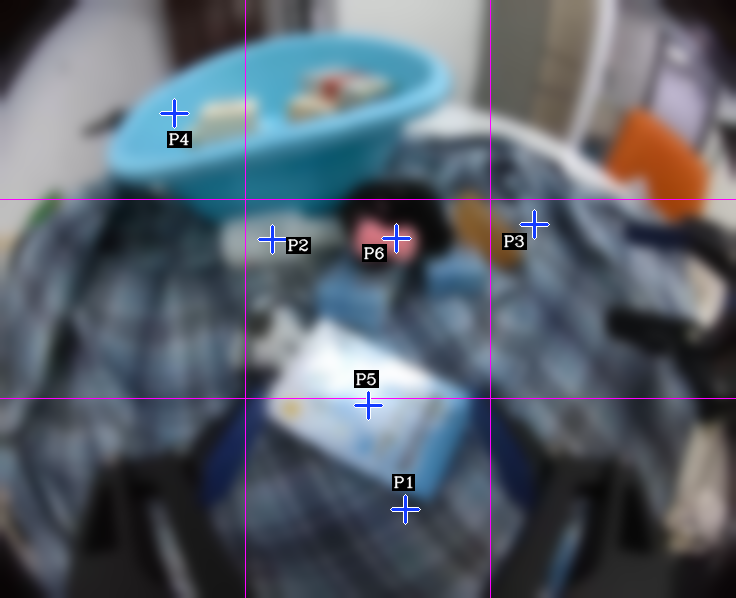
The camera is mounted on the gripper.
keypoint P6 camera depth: 15 centimeters
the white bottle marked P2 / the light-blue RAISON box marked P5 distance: 12 centimeters
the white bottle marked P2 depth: 18 centimeters
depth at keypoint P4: 20 centimeters
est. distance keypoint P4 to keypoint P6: 29 centimeters
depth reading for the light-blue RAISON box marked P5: 12 centimeters
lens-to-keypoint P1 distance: 12 centimeters
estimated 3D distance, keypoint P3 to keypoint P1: 24 centimeters
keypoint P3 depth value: 21 centimeters
